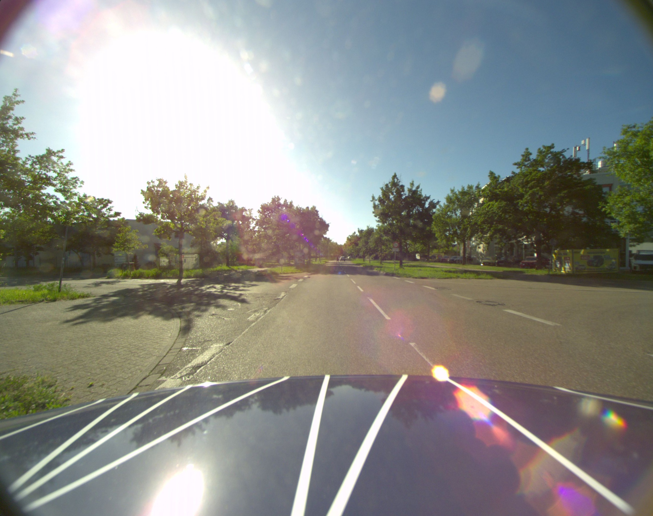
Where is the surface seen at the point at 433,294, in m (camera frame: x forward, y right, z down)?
(10.21, 4.70, 1.51)

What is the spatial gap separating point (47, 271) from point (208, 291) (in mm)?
32711

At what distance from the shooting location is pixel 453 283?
49.1 ft

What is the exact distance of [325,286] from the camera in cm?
1249

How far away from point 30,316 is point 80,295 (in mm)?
3857

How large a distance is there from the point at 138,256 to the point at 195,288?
27564mm

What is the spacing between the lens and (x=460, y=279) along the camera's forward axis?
53.5ft

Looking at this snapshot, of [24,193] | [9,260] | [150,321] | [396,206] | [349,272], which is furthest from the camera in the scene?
[9,260]

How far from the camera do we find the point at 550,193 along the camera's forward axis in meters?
18.1

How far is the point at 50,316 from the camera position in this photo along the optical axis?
22.6ft

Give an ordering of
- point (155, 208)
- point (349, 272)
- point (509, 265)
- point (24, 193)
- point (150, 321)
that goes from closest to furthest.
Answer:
point (150, 321)
point (24, 193)
point (155, 208)
point (349, 272)
point (509, 265)

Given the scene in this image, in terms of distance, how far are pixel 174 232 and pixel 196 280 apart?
214 inches

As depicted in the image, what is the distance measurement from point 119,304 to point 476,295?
47.7 ft

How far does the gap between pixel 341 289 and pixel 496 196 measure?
19049 mm

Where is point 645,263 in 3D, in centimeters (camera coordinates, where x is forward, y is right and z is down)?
(1862, 2577, 25)

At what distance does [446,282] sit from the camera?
1539cm

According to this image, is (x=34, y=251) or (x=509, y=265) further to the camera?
(x=34, y=251)

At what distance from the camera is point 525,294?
10.5m

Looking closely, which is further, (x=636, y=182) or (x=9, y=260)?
(x=9, y=260)

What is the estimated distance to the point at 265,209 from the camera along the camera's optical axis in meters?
48.2

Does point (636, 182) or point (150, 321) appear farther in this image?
point (636, 182)

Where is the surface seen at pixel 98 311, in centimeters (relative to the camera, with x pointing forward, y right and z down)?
(760, -761, 168)

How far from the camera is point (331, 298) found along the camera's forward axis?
9.25m
